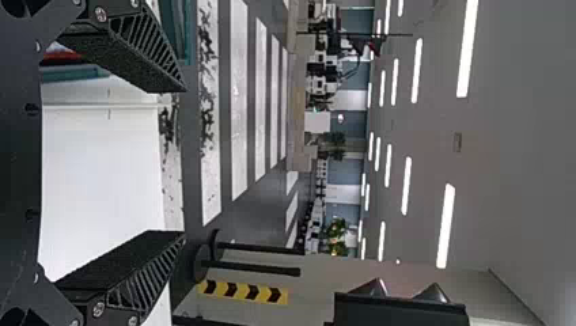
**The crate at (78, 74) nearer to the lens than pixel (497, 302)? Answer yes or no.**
Yes.

